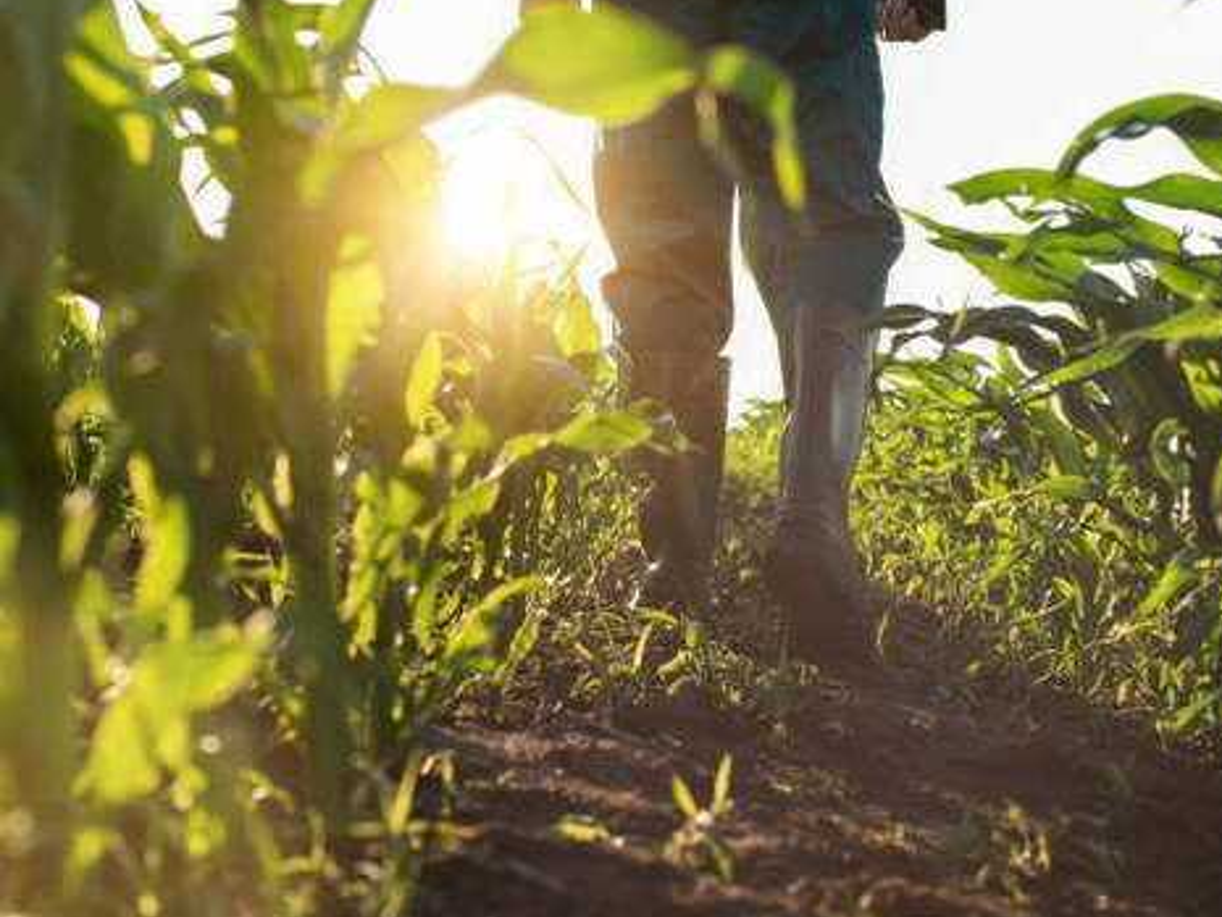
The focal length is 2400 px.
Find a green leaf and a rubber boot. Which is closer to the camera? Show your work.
Green leaf: pixel (524, 67), depth ≈ 136.1 cm
Rubber boot: pixel (823, 492), depth ≈ 239.5 cm
Compare the depths: 136.1 < 239.5
Closer: green leaf
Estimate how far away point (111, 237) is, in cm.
155.7
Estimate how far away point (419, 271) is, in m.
1.644
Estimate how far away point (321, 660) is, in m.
1.487
